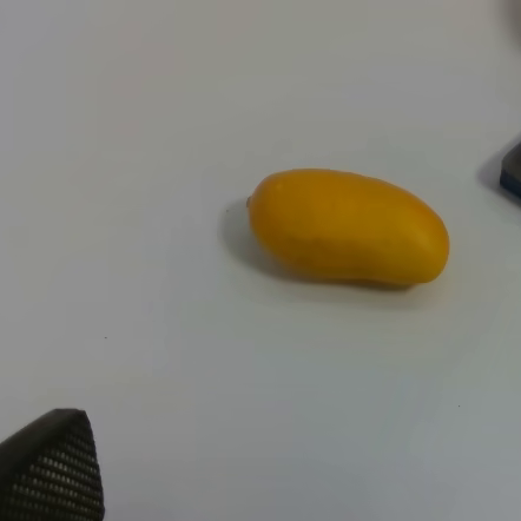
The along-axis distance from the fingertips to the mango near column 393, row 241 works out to 14.2cm.
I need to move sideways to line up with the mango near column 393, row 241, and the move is 0.6cm to the right.
